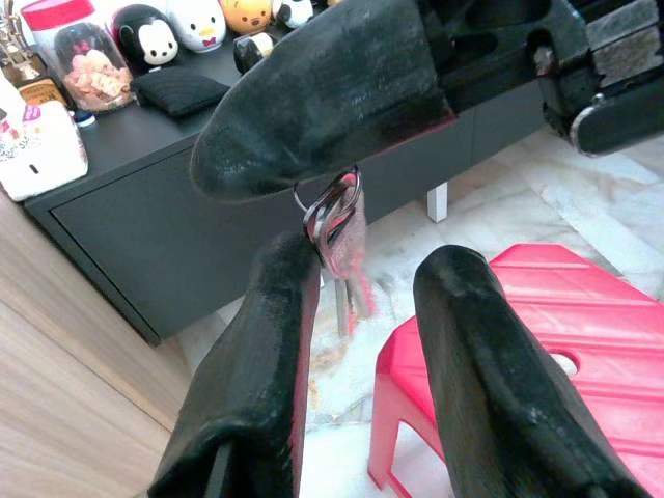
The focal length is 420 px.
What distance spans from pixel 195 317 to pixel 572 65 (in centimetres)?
76.1

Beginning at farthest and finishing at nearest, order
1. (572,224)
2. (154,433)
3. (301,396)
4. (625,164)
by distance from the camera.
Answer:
1. (625,164)
2. (572,224)
3. (154,433)
4. (301,396)

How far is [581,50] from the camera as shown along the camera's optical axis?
7.0 cm

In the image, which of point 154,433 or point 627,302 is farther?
point 154,433

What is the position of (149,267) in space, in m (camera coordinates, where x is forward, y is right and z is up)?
(0.647, -0.285, -0.026)

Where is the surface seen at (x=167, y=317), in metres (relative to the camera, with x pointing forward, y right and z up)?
(0.724, -0.288, -0.118)

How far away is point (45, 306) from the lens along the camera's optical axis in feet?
1.452

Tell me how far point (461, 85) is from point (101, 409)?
61.3 cm

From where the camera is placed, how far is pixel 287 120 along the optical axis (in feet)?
0.275

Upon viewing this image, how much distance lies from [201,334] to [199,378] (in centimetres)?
101.4

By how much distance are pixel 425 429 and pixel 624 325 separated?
0.693ft

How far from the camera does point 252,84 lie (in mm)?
86

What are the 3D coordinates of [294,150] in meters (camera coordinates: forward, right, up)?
(0.086, -0.008, 0.020)

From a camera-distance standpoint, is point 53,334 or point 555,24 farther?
point 53,334

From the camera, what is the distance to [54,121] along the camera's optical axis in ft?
1.791

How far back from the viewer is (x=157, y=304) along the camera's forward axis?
0.695m

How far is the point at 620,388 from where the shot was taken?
0.351 metres

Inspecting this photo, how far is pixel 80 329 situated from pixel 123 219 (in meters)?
0.162

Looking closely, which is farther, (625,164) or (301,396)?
(625,164)

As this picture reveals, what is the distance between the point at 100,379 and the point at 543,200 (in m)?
1.091

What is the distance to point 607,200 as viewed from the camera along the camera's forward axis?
1.079m

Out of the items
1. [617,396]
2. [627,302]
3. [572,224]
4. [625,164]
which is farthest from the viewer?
[625,164]

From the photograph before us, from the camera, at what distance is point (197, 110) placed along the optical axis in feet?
2.004
